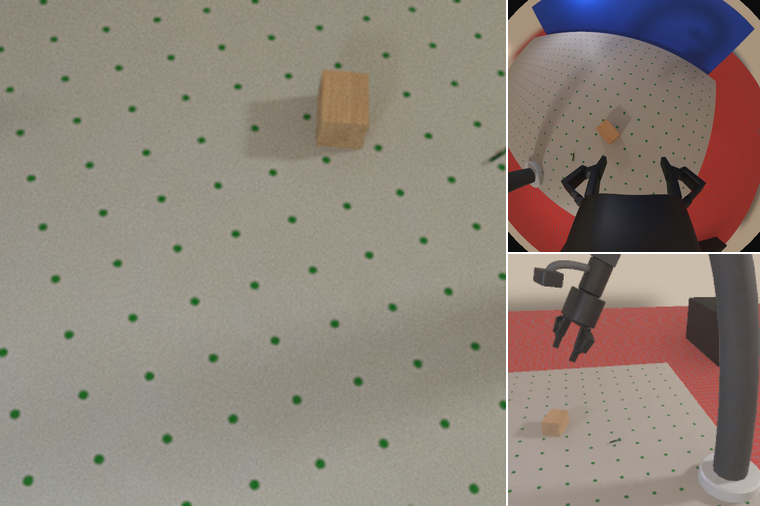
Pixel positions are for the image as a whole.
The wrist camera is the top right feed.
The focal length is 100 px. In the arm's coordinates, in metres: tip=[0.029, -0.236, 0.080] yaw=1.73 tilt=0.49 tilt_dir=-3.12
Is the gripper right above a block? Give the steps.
Block: pixel (608, 132)
Going straight down, the gripper lands at: (630, 152)
Offset right in the picture: about -0.050 m
Offset up in the picture: about 0.047 m
Picture right, in the arm's axes = (cos(yaw), sin(yaw)) = (cos(1.73), sin(1.73)) = (-0.159, 0.987)
Picture up, in the arm's axes = (-sin(yaw), cos(yaw)) = (-0.987, -0.159)
Move = offset right * picture right + offset up * picture up = -0.050 * (-0.159, 0.987) + 0.047 * (-0.987, -0.159) = (-0.038, -0.057) m
New position = tip + move = (0.029, -0.236) + (-0.038, -0.057) = (-0.009, -0.293) m
Length of the move = sqrt((-0.038)^2 + (-0.057)^2) = 0.069 m
Lined up (within 0.02 m)? 0.069 >= 0.02, so no
